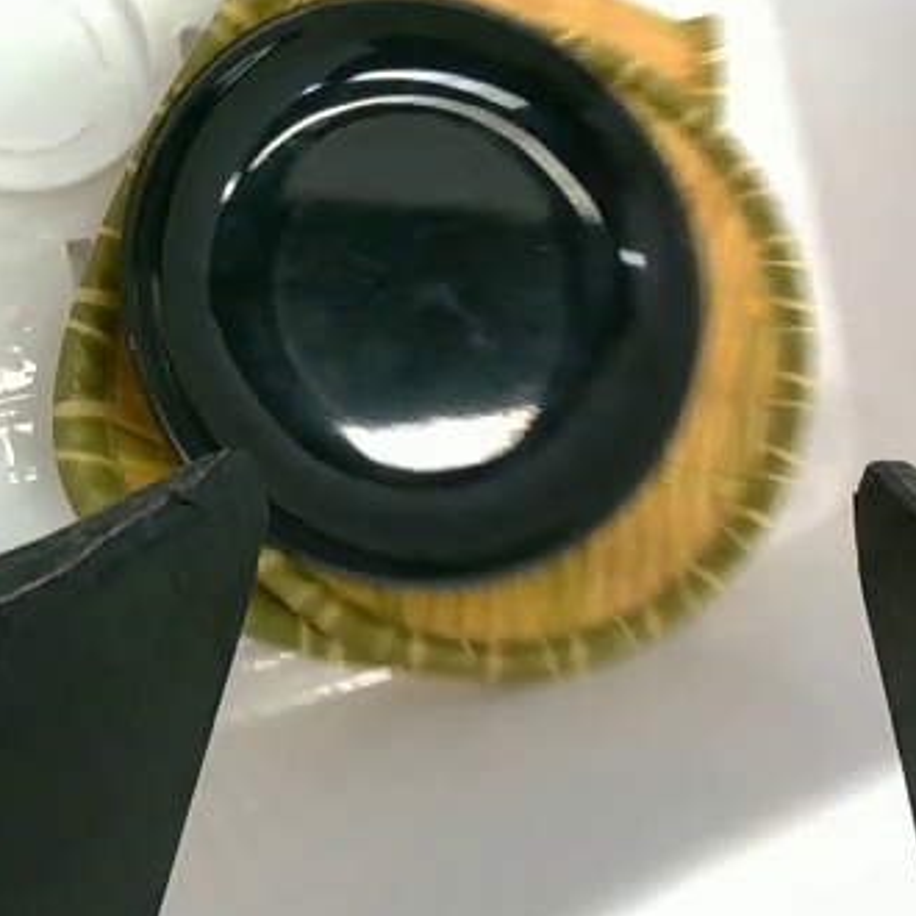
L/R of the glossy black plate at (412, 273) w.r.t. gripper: Left
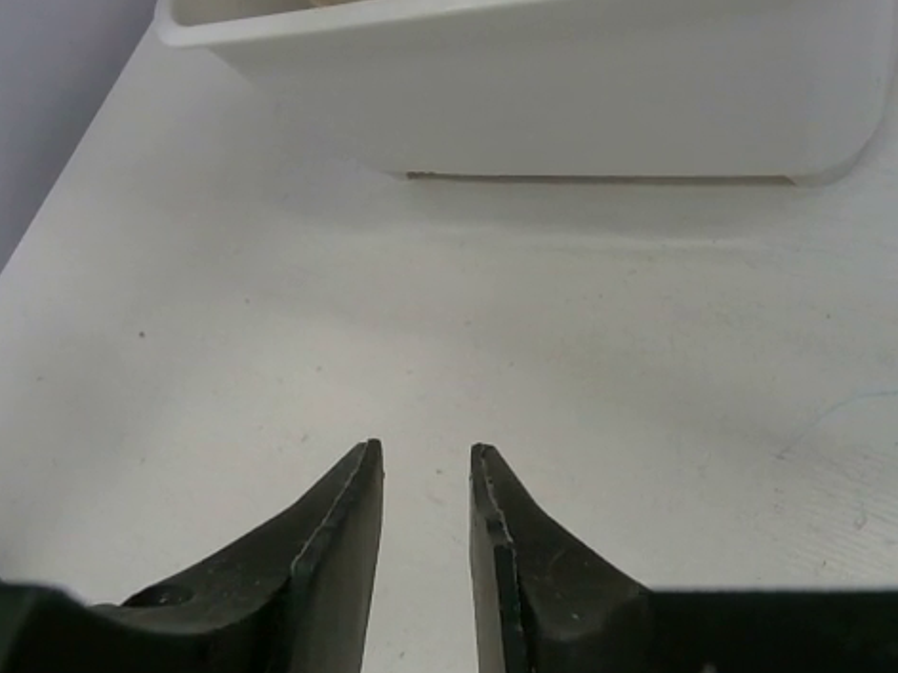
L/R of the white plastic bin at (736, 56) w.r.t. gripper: Right
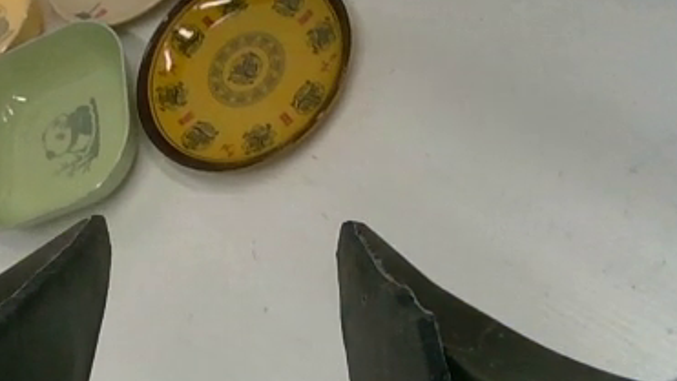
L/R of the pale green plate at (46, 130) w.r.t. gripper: Left
